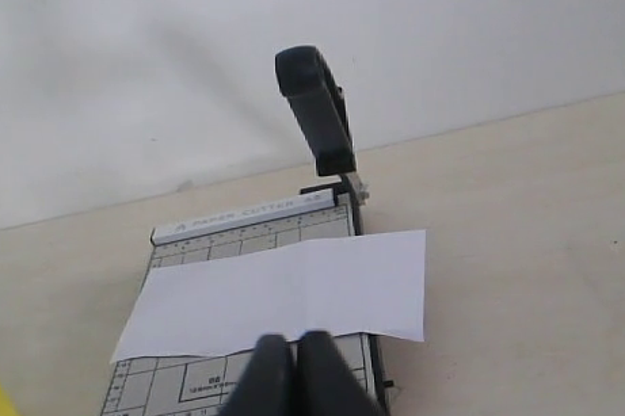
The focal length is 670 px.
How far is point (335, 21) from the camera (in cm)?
61.6
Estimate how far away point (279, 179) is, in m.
0.690
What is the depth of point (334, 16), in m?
0.614
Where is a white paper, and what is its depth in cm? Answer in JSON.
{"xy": [346, 285], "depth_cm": 46.3}
